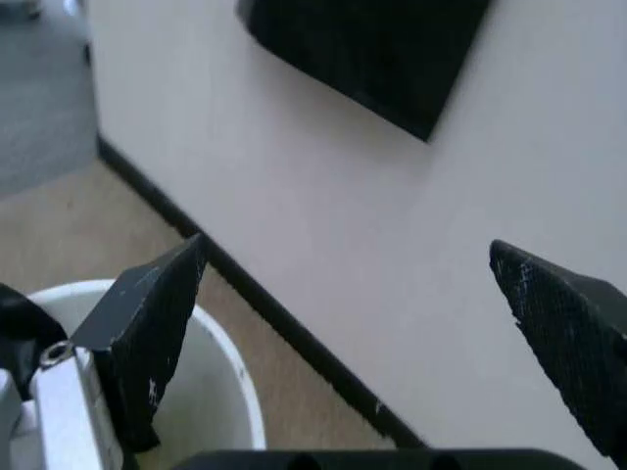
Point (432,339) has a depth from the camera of 463 mm.
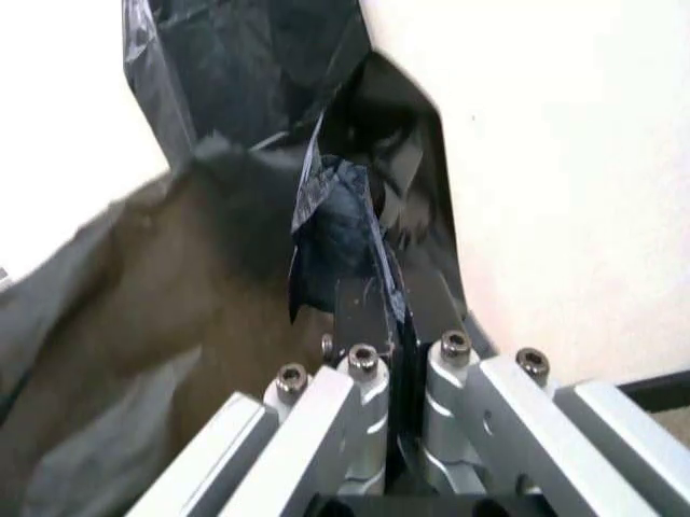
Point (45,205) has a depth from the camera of 534 mm.
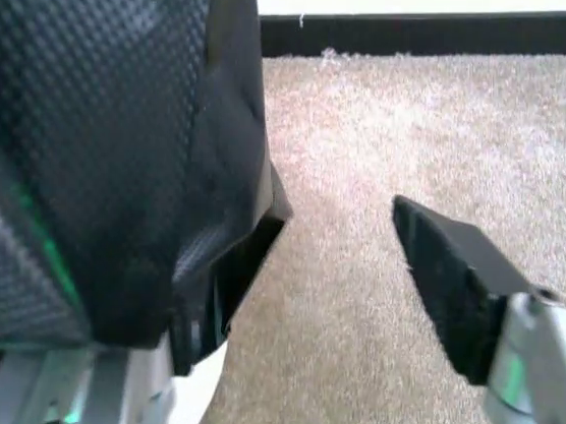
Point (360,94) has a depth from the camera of 494 mm.
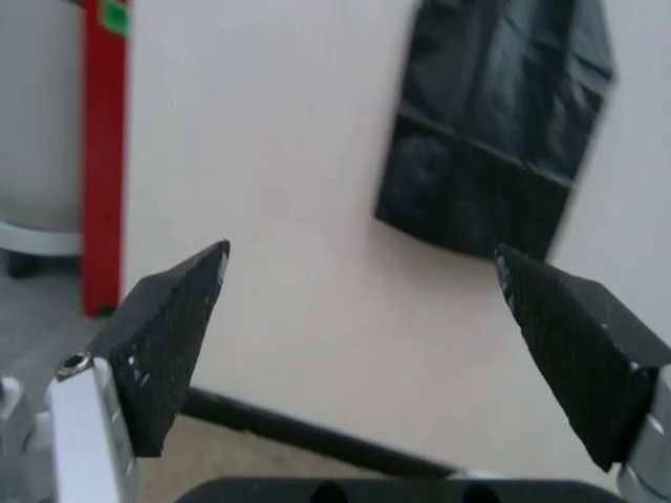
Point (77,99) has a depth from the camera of 735 mm.
